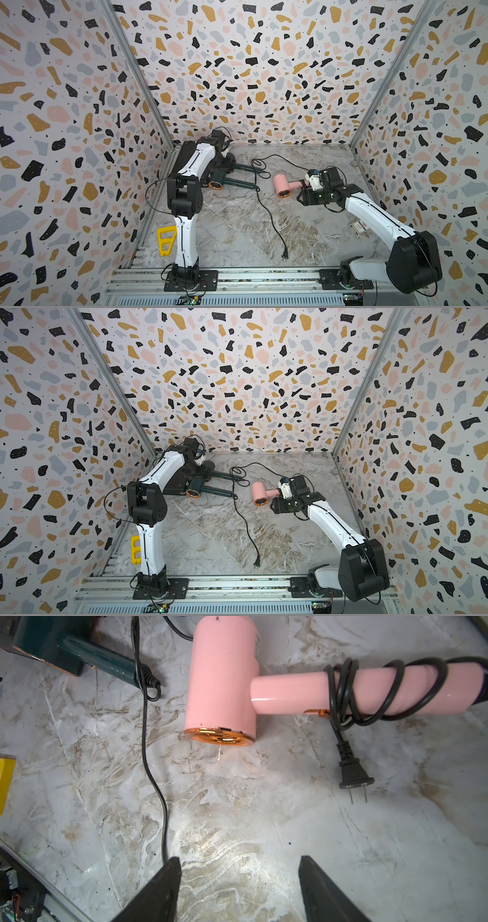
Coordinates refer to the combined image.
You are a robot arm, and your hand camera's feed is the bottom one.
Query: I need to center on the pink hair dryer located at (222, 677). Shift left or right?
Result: I'd say left.
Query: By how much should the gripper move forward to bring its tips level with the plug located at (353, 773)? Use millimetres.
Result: About 82 millimetres, forward only.
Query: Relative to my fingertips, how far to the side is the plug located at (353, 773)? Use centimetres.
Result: 10.6 centimetres right to line up with the plug located at (353, 773).
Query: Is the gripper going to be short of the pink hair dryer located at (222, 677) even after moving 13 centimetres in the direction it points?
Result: no
